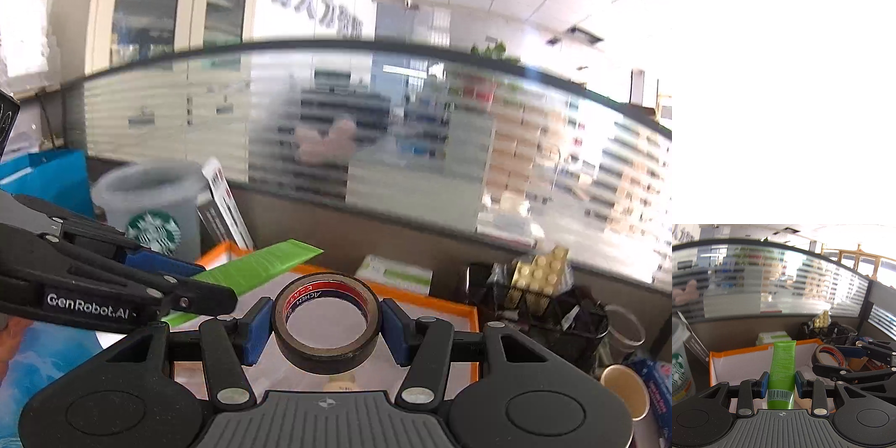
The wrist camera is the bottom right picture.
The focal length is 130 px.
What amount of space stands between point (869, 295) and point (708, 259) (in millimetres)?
705

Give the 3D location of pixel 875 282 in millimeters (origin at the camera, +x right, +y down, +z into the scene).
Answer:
(469, -283, 495)

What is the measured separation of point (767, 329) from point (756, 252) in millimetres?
239

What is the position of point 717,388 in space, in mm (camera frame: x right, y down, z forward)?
(-48, 37, 77)

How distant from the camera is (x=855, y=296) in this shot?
518 mm

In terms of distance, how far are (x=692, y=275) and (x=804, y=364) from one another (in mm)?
421

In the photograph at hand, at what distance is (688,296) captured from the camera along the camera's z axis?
25.8 cm

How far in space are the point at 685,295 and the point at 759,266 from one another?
0.212m

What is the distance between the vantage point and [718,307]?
315 millimetres

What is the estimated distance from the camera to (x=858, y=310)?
1.905ft

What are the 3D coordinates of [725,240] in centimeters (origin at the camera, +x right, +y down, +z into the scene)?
(-14.0, -23.7, 22.6)

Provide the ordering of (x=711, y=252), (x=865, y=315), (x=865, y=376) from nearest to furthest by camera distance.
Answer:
1. (x=865, y=376)
2. (x=711, y=252)
3. (x=865, y=315)

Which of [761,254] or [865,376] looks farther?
[761,254]

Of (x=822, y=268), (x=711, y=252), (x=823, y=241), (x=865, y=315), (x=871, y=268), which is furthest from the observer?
(x=823, y=241)

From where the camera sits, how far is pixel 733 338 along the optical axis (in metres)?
0.373

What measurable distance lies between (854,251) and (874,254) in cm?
79.4

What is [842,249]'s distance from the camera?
365.9 centimetres

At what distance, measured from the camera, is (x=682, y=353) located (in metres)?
0.189

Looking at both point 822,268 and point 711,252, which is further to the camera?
point 822,268

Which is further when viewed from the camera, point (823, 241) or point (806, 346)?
point (823, 241)

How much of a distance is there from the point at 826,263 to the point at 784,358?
1.254 ft

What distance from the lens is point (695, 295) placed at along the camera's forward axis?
0.268 metres

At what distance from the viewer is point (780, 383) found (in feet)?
0.438
